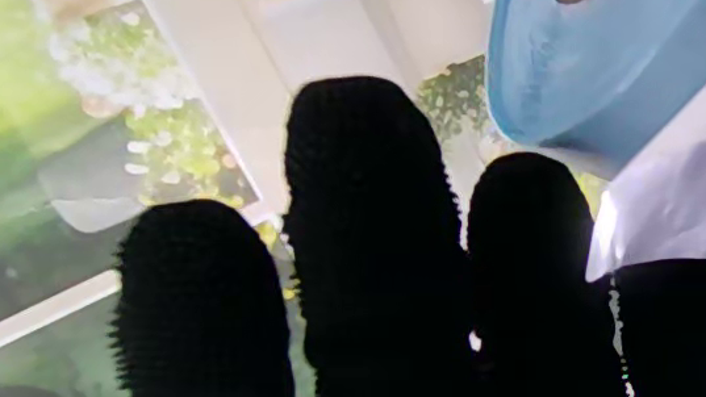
From this vantage point, how far off is the surface at (151, 308)?
(A) 10.2cm
(B) 20.1cm
(A) 10.2cm
I'm checking: the surface at (619, 138) further than 6.6cm from the camera?
(A) Yes
(B) No
(A) Yes
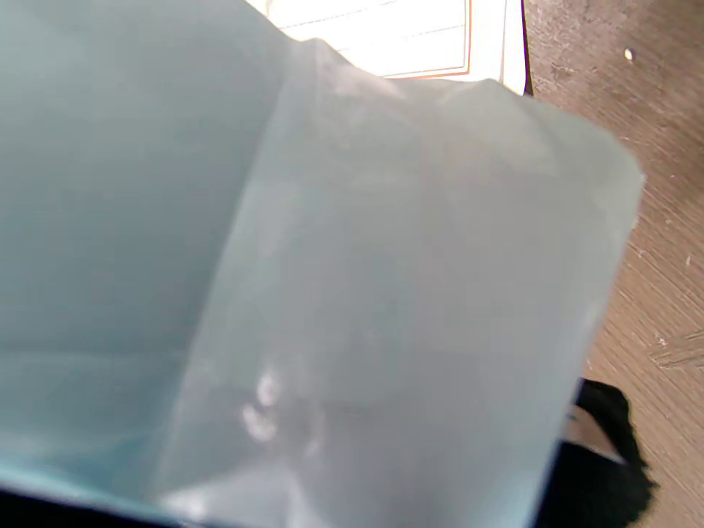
From this vantage point, how far off is the surface at (699, 213)?
(A) 21.4cm
(B) 14.2cm
(C) 48.3cm
(D) 32.1cm
(B) 14.2cm
I'm checking: the surface at (399, 42) further than 41cm from the camera?
(A) Yes
(B) No
(B) No
